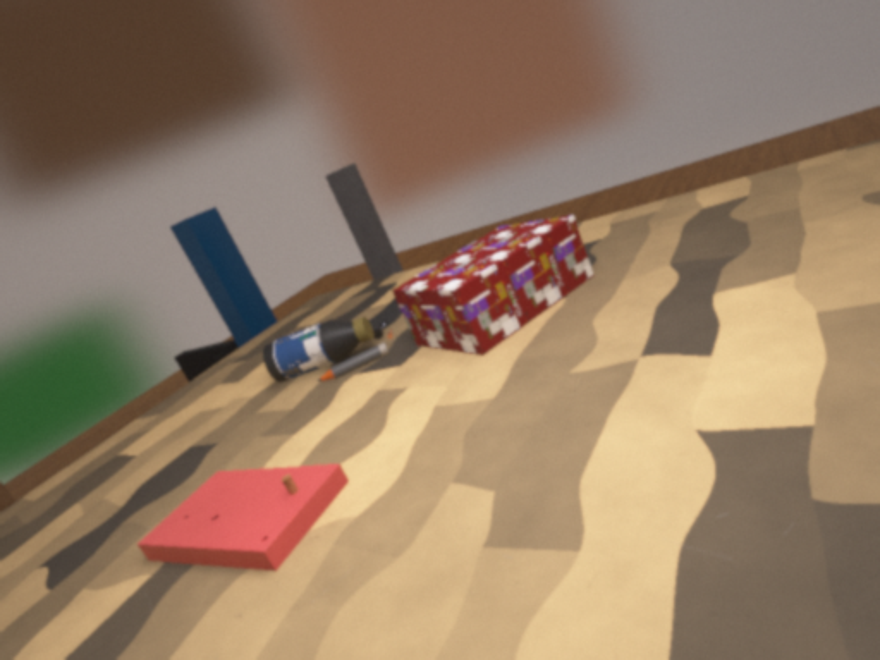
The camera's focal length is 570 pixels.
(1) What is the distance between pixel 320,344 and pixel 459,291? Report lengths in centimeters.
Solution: 23.7 centimeters
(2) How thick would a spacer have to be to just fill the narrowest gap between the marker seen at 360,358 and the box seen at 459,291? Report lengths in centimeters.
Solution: 3.7 centimeters
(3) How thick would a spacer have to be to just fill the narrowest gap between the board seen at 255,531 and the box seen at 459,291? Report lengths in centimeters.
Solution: 18.6 centimeters
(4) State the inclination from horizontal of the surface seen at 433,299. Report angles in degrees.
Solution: 90 deg
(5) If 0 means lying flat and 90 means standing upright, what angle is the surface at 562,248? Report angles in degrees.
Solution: 90 deg
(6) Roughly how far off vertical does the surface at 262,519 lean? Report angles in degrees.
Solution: 90 deg
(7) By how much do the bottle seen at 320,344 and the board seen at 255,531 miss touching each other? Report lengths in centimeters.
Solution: 21.2 centimeters
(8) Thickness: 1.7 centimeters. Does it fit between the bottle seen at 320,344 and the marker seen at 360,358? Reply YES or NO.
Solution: YES
